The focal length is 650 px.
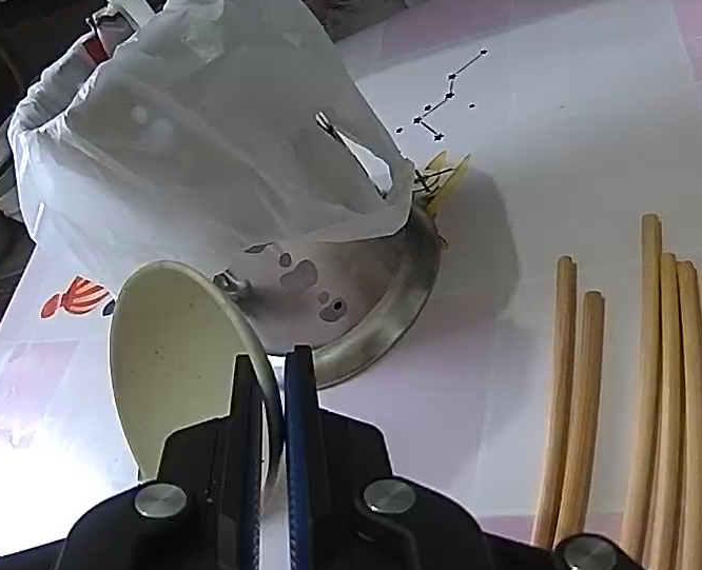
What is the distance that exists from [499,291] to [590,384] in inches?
2.64

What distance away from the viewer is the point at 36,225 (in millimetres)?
231

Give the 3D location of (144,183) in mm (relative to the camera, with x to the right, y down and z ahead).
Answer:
(-68, -33, 205)

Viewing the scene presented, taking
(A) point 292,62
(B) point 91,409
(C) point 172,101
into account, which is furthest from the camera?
(B) point 91,409

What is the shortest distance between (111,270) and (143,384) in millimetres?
104

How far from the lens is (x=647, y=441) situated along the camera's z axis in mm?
194

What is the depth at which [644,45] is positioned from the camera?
1.010ft

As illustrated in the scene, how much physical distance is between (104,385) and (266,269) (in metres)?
0.19

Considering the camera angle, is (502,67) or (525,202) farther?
(502,67)

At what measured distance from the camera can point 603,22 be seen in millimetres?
337

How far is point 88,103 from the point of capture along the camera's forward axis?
0.623ft

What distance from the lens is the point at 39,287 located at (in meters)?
0.52

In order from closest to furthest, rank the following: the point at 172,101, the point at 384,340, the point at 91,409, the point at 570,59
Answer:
the point at 172,101 → the point at 384,340 → the point at 570,59 → the point at 91,409

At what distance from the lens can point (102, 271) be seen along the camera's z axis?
0.23 metres

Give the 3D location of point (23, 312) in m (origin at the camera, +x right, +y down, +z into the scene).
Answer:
(-0.281, 0.029, 0.510)

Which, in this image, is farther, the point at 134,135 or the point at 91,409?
the point at 91,409

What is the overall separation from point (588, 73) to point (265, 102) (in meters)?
0.20

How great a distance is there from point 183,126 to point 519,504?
16.9 centimetres

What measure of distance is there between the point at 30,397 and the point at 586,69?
421mm

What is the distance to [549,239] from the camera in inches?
10.77

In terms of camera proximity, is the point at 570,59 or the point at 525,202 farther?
the point at 570,59

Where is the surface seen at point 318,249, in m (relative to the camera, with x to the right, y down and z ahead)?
(-0.013, -0.014, 0.256)

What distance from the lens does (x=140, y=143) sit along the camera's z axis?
0.20 meters
